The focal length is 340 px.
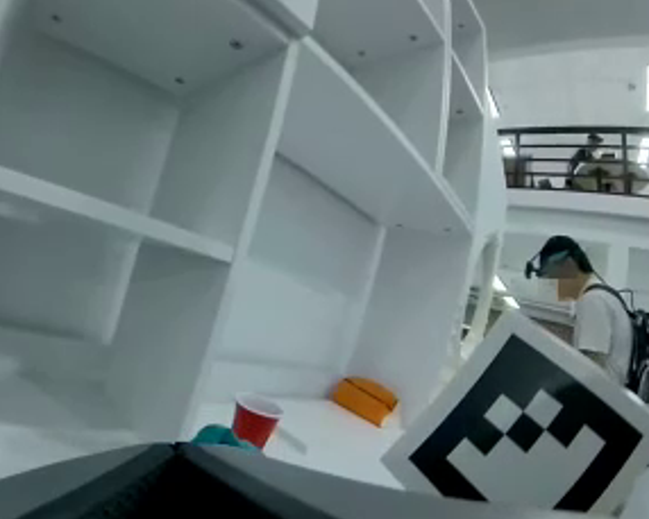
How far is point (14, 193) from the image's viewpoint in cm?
16.6

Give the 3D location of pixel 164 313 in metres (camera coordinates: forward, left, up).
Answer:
(0.373, 0.185, -0.065)

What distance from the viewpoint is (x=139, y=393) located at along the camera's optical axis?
365 mm

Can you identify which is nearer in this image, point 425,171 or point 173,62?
point 173,62

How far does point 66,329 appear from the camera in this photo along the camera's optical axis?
1.298ft

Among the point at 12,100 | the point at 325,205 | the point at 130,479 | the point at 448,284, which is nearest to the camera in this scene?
the point at 130,479

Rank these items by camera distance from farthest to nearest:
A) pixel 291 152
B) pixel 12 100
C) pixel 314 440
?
pixel 291 152 → pixel 314 440 → pixel 12 100

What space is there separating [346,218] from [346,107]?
0.435m

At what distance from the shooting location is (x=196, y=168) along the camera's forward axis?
0.417 metres

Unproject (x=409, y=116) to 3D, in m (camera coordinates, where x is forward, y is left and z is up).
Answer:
(0.759, -0.193, 0.299)

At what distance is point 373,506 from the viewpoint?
7.0 cm

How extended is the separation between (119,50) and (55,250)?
302 mm

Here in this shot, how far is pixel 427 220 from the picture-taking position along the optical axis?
934mm

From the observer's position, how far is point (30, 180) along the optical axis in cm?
17.4

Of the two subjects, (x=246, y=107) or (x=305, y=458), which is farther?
(x=305, y=458)

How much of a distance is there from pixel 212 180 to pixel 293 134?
10.86 inches

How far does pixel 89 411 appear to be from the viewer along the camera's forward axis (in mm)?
347

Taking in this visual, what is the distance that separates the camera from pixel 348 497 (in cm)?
7.3

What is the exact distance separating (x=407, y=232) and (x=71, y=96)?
2.972 feet

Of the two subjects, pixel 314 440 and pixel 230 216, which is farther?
pixel 314 440

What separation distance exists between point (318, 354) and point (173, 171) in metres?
0.629

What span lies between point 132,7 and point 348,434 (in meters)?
0.838

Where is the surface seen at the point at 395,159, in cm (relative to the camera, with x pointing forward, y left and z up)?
(64.6, -13.2, 17.6)
